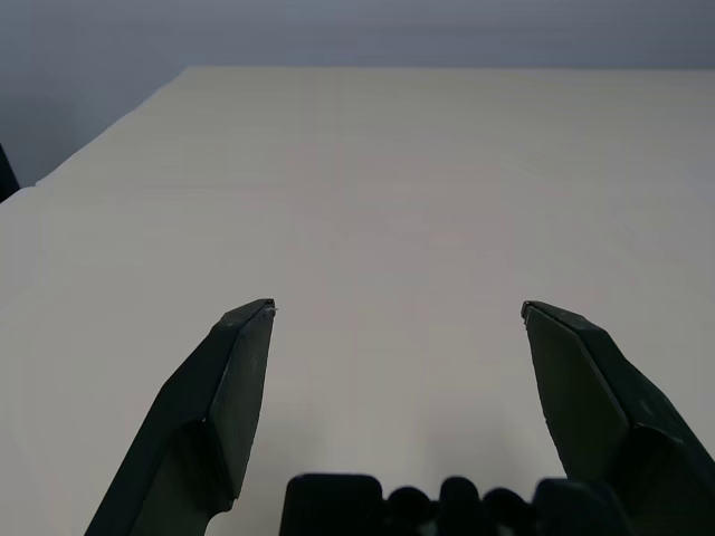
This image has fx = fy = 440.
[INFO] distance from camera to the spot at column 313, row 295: 24.5cm
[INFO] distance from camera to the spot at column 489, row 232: 30.2cm
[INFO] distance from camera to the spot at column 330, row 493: 6.1cm
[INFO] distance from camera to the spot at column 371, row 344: 21.5cm
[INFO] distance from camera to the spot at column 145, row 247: 28.1cm
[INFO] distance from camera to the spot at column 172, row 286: 24.9cm
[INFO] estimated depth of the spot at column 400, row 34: 70.2cm
